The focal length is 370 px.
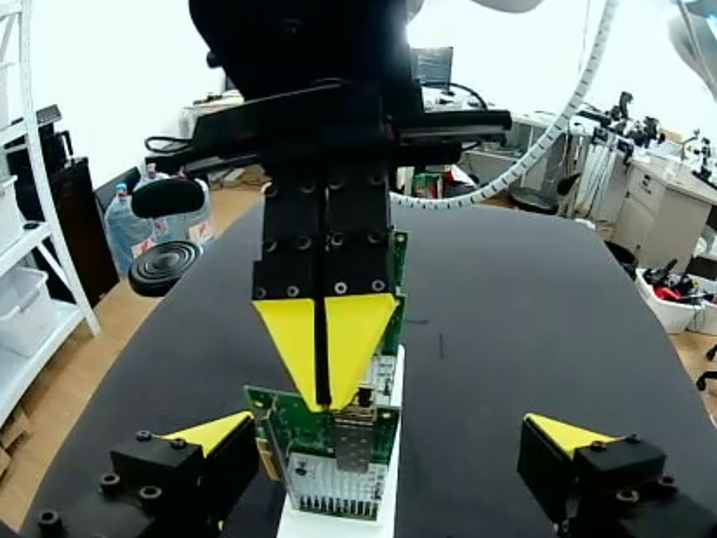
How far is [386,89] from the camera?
0.127m

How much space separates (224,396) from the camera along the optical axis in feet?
1.015

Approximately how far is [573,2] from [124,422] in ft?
11.328

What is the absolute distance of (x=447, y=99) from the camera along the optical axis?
2.333 m

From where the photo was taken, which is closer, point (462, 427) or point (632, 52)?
point (462, 427)

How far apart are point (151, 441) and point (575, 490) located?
10.0cm

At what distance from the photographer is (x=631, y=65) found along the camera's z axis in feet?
6.743

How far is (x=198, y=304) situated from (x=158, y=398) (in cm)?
14.5

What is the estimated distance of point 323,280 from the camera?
0.400 feet

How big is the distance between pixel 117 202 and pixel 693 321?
3230 millimetres

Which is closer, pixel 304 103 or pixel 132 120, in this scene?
pixel 304 103

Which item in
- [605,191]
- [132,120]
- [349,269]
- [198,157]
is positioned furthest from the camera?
[605,191]

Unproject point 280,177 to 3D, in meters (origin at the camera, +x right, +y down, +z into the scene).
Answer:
(-0.030, -0.035, 0.136)

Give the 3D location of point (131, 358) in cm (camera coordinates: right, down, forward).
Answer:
(-25.2, 9.4, 33.7)

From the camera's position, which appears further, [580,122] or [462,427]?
[580,122]

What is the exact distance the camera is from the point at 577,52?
2.210 m

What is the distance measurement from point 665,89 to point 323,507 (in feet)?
11.955

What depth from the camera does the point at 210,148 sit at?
0.135 metres

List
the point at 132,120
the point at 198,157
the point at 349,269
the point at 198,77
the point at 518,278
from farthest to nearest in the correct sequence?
the point at 198,77, the point at 132,120, the point at 518,278, the point at 198,157, the point at 349,269

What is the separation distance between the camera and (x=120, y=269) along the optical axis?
5.805ft

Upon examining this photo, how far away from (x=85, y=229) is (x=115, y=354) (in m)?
0.651

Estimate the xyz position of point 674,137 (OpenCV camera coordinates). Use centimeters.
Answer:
(234.0, -104.0, 184.6)

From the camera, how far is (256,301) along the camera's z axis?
0.391ft
